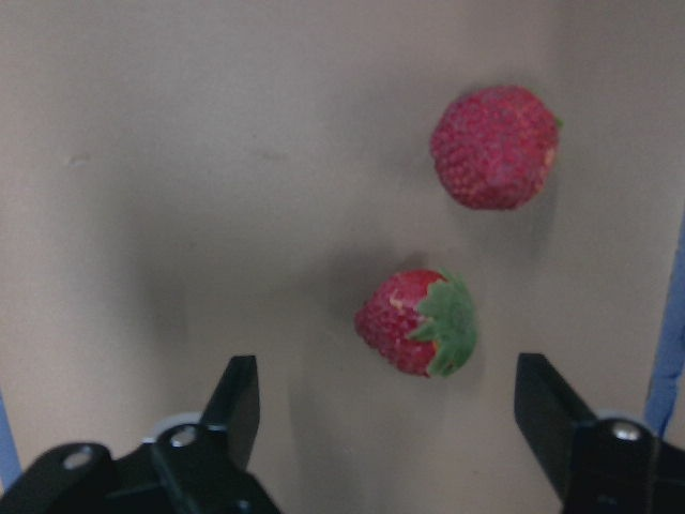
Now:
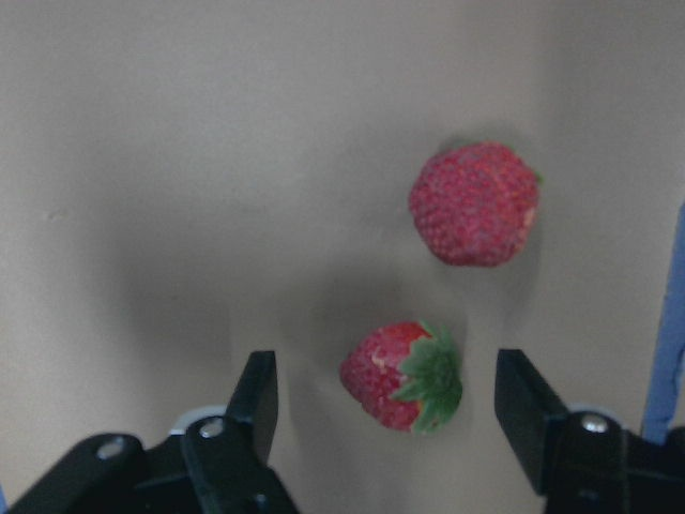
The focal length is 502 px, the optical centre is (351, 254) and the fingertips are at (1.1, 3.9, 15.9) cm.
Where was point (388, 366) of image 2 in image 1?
[405, 307]
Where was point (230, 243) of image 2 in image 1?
[250, 190]
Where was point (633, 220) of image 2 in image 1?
[647, 171]
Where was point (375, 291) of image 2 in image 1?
[392, 240]
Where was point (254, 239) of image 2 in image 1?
[274, 186]
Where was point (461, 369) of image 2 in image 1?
[475, 320]
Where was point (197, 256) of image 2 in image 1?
[217, 203]
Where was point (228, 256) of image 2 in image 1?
[248, 203]
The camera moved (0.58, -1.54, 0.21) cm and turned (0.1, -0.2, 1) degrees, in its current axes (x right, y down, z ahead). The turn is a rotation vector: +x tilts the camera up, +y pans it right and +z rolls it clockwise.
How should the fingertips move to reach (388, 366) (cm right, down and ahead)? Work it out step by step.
Same point in image 1: (405, 307)
Lens distortion: small
With the camera's turn undone = (405, 307) rotated by (-0.1, 0.2, -1) degrees = (408, 307)
Disparity in y = 307 - 366 = -59 px
Pixels from centre = 307 - 254 = 53 px
Depth = (focal length * move down - pixels from centre * move ahead) / disparity = (502 * (-1.54) - 53 * 0.21) / (-59) = (-773.08 - 11.13) / (-59) = -784.21 / (-59) = 13.3 cm
Right of the camera = (x - centre x) * depth / focal length = (388 - 351) * 13.3 / 502 = 1.0 cm
Down from the camera = (y - centre y) * depth / focal length = (366 - 254) * 13.3 / 502 = 3.0 cm
Offset = (right, down, depth) - fingertips = (1.0, 3.0, 13.3) - (1.1, 3.9, 15.9) = (-0.1, -0.9, -2.6) cm
Would closing now pinch that exact spot? maybe
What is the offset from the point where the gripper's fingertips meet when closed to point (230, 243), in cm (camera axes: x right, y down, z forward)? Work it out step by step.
Same point in image 1: (250, 190)
Lens distortion: small
With the camera's turn undone = (250, 190) rotated by (-0.1, 0.2, -1) degrees = (251, 193)
Disparity in y = 193 - 243 = -50 px
Pixels from centre = 193 - 254 = -61 px
Depth = (focal length * move down - pixels from centre * move ahead) / disparity = (502 * (-1.54) - (-61) * 0.21) / (-50) = (-773.08 - (-12.81)) / (-50) = -760.27 / (-50) = 15.2 cm
Right of the camera = (x - centre x) * depth / focal length = (230 - 351) * 15.2 / 502 = -3.7 cm
Down from the camera = (y - centre y) * depth / focal length = (243 - 254) * 15.2 / 502 = -0.3 cm
Offset = (right, down, depth) - fingertips = (-3.7, -0.3, 15.2) - (1.1, 3.9, 15.9) = (-4.8, -4.2, -0.7) cm
Would closing now pinch that exact spot? no
